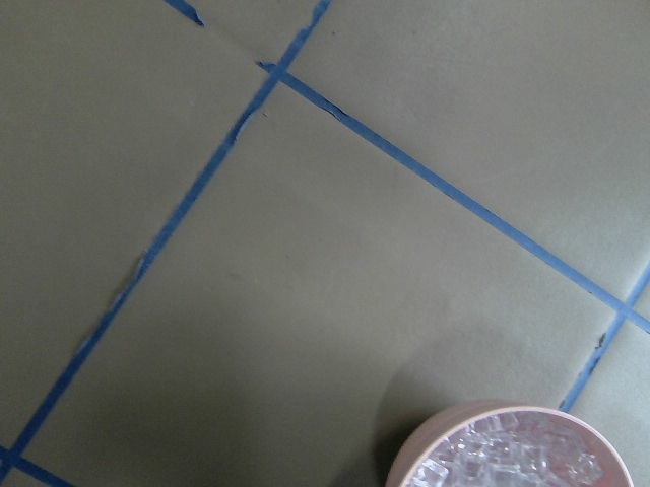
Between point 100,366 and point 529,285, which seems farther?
point 529,285

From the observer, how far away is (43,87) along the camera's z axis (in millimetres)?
388

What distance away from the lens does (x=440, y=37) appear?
43.0cm

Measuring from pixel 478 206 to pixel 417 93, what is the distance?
4.66 inches

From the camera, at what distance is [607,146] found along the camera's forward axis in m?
0.454

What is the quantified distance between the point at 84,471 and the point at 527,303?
42.4cm

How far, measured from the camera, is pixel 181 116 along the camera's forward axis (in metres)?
0.403

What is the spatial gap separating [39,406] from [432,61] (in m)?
0.456

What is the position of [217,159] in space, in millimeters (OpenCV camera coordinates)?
(-94, -71, 408)

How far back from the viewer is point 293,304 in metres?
0.420

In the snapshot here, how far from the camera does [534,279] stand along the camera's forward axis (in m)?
0.448

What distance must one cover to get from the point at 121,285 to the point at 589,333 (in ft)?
1.436

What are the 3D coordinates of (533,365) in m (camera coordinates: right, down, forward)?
(0.199, 0.119, 0.450)

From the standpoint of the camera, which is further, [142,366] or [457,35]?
[457,35]

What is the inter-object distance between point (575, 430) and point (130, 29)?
49.6 cm

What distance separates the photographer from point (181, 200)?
1.328 ft

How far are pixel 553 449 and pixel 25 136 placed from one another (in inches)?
19.98

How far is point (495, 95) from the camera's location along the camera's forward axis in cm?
43.8

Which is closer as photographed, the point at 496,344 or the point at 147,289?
the point at 147,289

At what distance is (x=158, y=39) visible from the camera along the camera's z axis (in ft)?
1.310

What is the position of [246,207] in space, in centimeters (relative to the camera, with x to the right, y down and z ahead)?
(-7.0, -3.0, 41.2)
